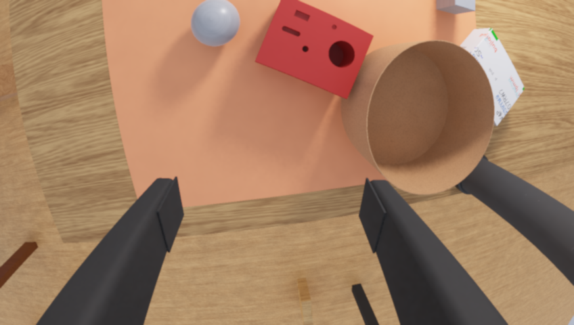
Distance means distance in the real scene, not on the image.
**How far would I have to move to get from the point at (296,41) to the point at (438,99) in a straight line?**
29 cm

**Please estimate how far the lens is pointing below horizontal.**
71°

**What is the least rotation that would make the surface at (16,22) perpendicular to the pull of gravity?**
0°

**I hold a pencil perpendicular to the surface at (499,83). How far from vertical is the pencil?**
0°

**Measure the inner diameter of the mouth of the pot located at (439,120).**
21 cm

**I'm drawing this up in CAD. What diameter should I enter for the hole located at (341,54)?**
4 cm

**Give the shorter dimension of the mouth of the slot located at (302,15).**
1 cm

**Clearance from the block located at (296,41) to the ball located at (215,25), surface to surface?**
4 cm

